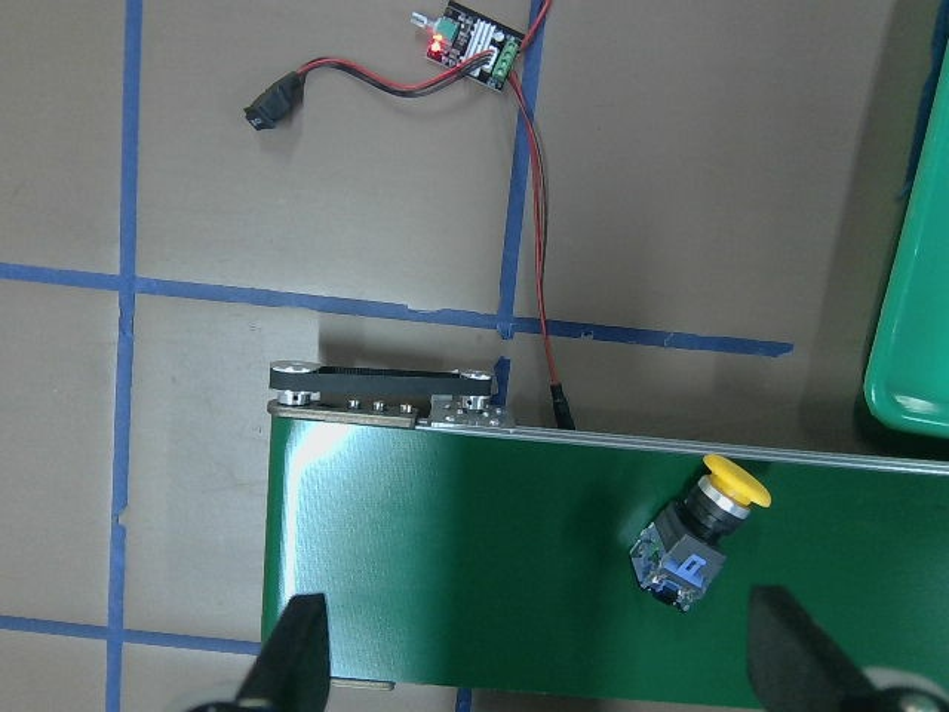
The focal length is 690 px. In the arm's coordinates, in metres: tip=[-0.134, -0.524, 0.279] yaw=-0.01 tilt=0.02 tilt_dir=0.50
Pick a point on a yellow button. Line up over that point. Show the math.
Yellow button: pixel (730, 478)
Spot straight below the gripper: (497, 420)
Gap right in the image ≈ 0.115 m
Gap up in the image ≈ -0.025 m
Image right, in the arm's axes = (cos(yaw), sin(yaw)) = (cos(-0.01), sin(-0.01)) = (1.000, -0.010)
Image up, in the arm's axes = (-sin(yaw), cos(yaw)) = (0.010, 1.000)
Move = gap right × image right + gap up × image up = 0.115 × (1.000, -0.010) + (-0.025) × (0.010, 1.000) = (0.115, -0.026) m
Goal = tip + move = (-0.134, -0.524) + (0.115, -0.026) = (-0.019, -0.550) m
Length of the move = √(0.115² + (-0.026)²) = 0.118 m
Lined up to begin with (within 0.02 m)? 0.118 ≥ 0.02, so no
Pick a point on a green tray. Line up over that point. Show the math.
Green tray: pixel (908, 374)
Spot straight below the gripper: (497, 420)
Gap right in the image ≈ 0.263 m
Gap up in the image ≈ 0.013 m
Image right, in the arm's axes = (cos(yaw), sin(yaw)) = (cos(-0.01), sin(-0.01)) = (1.000, -0.010)
Image up, in the arm's axes = (-sin(yaw), cos(yaw)) = (0.010, 1.000)
Move = gap right × image right + gap up × image up = 0.263 × (1.000, -0.010) + 0.013 × (0.010, 1.000) = (0.263, 0.010) m
Goal = tip + move = (-0.134, -0.524) + (0.263, 0.010) = (0.129, -0.514) m
Length of the move = √(0.263² + 0.010²) = 0.263 m
Lined up to begin with (within 0.02 m)? 0.263 ≥ 0.02, so no
